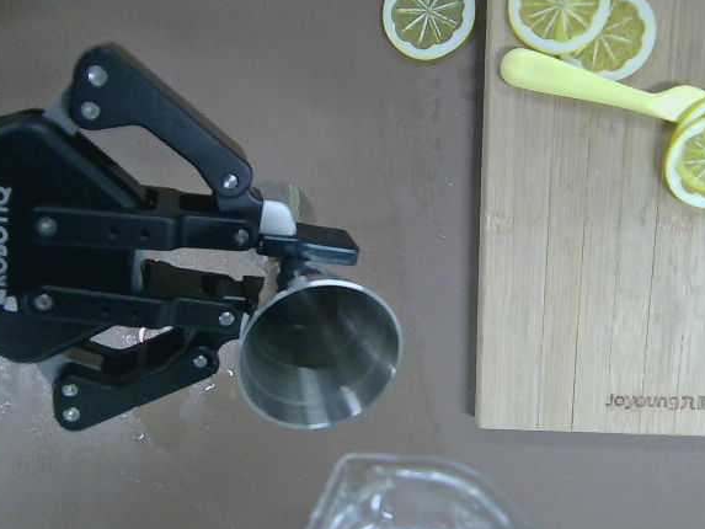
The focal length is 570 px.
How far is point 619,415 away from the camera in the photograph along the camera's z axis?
0.38 metres

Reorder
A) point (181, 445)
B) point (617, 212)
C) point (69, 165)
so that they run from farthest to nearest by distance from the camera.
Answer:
point (181, 445) > point (617, 212) > point (69, 165)

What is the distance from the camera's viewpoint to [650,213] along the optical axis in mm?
360

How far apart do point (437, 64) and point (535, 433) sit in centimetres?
26.7

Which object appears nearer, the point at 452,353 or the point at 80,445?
the point at 452,353

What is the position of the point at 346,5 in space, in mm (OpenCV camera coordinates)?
(-4, -171, 375)

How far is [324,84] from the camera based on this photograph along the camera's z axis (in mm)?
384

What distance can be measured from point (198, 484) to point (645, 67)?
42.7cm

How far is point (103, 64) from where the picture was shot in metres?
0.16

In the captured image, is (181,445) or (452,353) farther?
(181,445)

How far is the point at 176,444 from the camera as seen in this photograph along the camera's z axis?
1.435ft

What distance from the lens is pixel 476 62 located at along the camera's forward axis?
0.37 metres

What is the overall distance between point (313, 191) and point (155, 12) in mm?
161

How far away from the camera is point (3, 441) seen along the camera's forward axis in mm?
451

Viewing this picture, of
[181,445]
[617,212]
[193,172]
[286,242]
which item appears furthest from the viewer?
[181,445]

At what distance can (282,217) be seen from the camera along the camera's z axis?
0.614 ft

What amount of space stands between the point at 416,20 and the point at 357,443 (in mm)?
299

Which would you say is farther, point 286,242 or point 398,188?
point 398,188

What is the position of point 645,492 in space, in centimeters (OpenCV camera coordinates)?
(21.1, 16.5, 40.8)

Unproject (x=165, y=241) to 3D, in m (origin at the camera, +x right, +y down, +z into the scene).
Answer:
(-0.058, -0.007, 0.176)

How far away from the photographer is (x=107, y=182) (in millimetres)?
170

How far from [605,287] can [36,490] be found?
0.46 m

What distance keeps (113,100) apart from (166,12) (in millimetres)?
263
